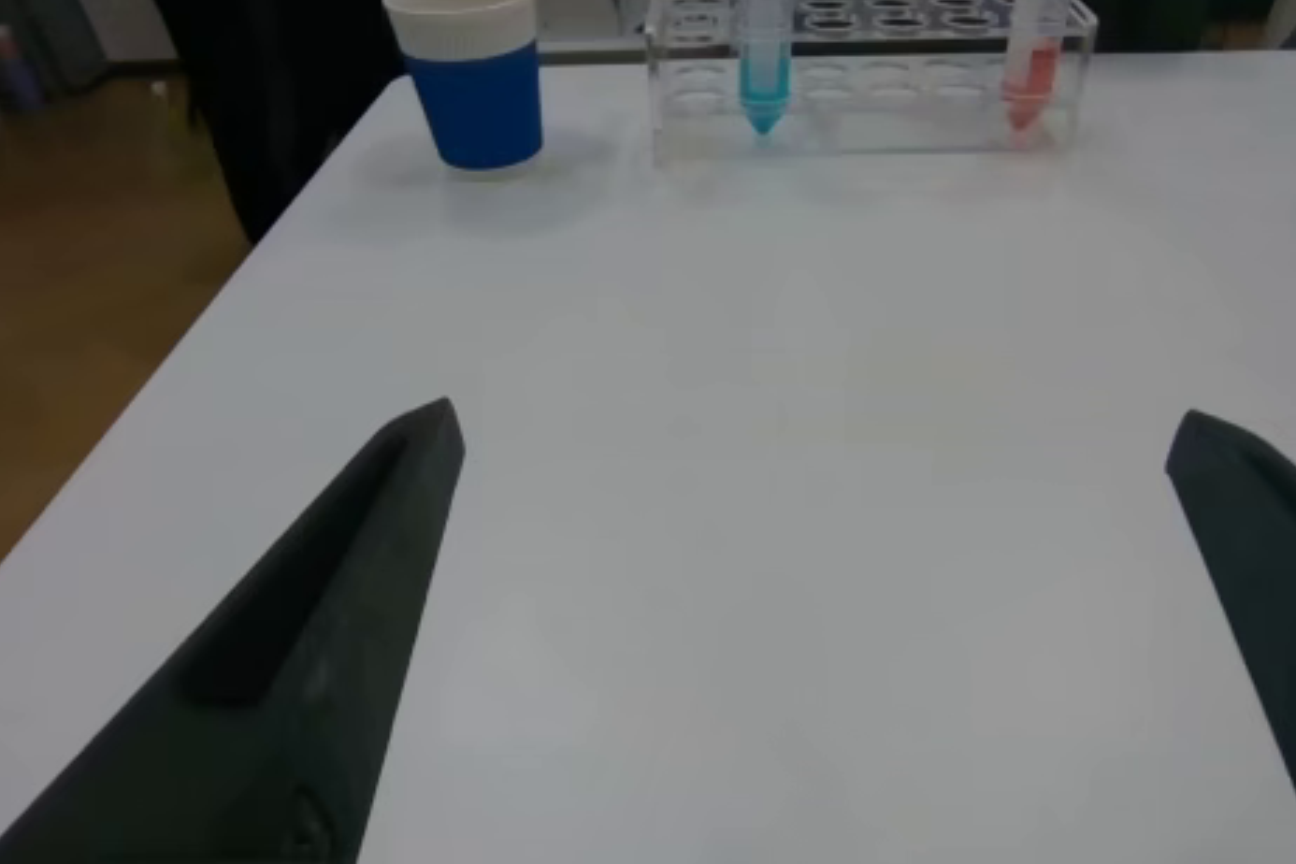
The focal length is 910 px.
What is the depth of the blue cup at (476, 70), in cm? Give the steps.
Actual size ≈ 6.3 cm
Edge pixels: (411, 74), (537, 68)
Size in pixels = √((537 − 411)² + (74 − 68)²) = 126 px
Depth = focal length × actual size ÷ size in pixels = 910 × 6.3 ÷ 126 = 45.5 cm
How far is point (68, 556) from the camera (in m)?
0.30
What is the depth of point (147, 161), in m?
2.26
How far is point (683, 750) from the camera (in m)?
0.25
